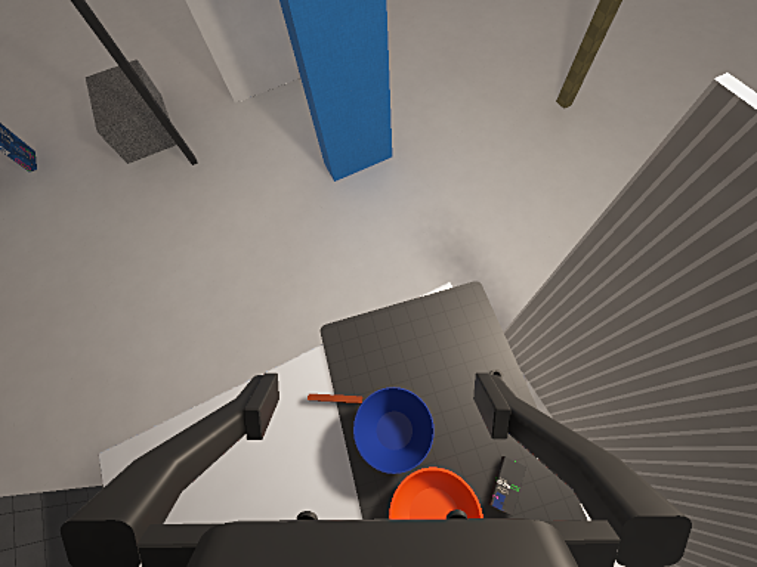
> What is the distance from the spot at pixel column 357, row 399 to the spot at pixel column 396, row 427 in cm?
6.3
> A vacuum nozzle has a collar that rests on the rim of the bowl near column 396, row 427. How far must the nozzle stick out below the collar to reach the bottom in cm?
4.1
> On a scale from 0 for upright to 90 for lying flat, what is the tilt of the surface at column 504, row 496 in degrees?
90
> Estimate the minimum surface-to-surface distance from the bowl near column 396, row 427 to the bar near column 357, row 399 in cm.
2.0
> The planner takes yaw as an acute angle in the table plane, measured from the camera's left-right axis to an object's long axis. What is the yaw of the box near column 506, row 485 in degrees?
65
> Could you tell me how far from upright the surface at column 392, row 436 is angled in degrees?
90
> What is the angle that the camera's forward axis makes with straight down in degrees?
25
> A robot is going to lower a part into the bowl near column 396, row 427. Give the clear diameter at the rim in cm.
9.4
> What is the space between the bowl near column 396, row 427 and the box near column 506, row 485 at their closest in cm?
9.1
